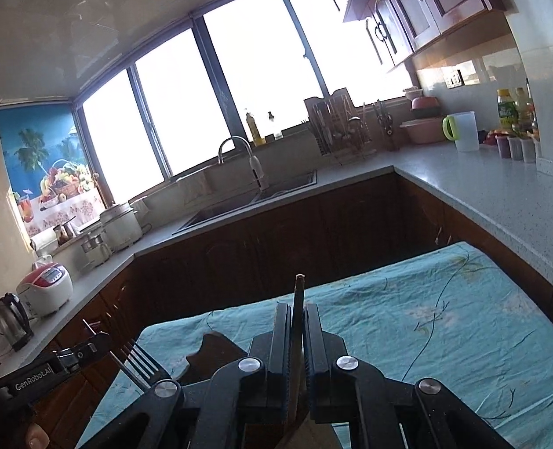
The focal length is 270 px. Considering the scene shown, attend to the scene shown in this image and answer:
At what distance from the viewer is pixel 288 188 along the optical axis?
52.53 inches

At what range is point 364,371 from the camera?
0.070 m

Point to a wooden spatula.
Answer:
[297,335]

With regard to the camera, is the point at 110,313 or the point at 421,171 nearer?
the point at 421,171

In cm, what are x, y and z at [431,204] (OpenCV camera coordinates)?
(47.1, -6.9, 72.9)

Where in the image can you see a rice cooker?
[48,287]

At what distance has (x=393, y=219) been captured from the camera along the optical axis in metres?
1.126

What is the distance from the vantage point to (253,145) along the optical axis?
167.5cm

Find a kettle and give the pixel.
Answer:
(15, 320)

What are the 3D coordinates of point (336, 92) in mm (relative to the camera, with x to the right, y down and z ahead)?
(342, -788, 1444)

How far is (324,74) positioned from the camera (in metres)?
1.623

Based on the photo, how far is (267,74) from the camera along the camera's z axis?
65.95 inches

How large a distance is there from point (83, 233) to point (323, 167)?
167.3 cm

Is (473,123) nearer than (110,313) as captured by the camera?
Yes

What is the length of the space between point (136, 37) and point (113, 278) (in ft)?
5.911

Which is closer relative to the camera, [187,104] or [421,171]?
[421,171]

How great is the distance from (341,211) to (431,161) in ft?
1.454

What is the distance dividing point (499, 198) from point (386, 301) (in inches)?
14.35

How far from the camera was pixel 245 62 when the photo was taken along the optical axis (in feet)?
5.462

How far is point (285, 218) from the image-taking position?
1.209 meters
